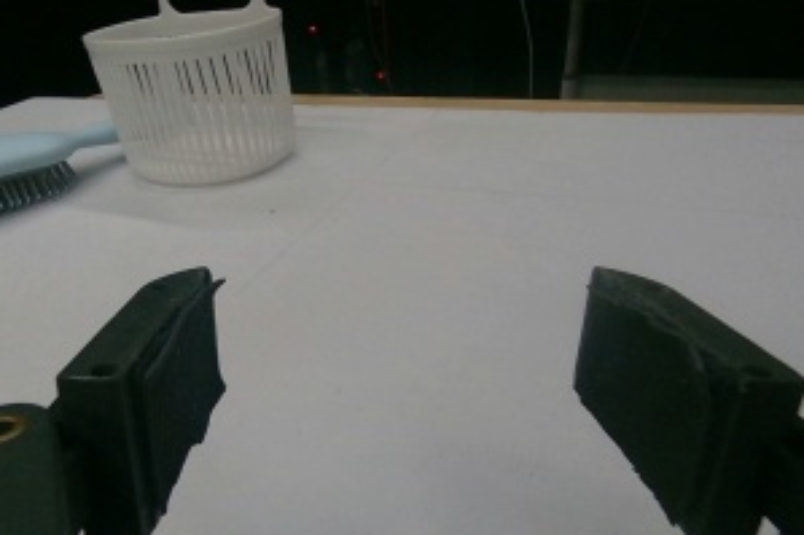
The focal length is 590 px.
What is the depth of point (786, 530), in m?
0.07
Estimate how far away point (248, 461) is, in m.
0.19
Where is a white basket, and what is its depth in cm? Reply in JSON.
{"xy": [192, 71], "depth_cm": 34.2}
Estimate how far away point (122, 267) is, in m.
0.31
